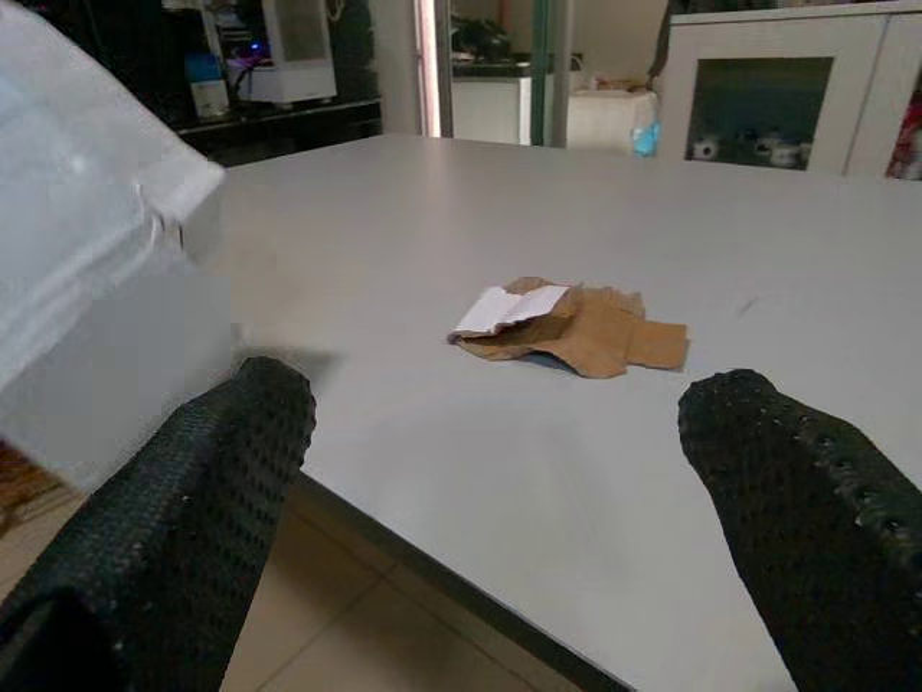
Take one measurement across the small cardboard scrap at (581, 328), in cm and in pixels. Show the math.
Physical size: about 13.0 cm
Edges: (472, 310), (686, 347)
Apparent size = sqrt((686 - 472)^2 + (347 - 310)^2) = 217 px
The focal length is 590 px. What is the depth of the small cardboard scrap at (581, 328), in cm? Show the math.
Depth = focal length * physical size / apparent size = 590 * 13.0 / 217 = 35.3 cm
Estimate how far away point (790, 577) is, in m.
0.07
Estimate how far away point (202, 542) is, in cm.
6.4
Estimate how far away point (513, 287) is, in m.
0.41
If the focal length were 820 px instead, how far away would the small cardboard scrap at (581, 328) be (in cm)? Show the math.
Depth = focal length * physical size / apparent size = 820 * 13.0 / 217 = 49.1 cm
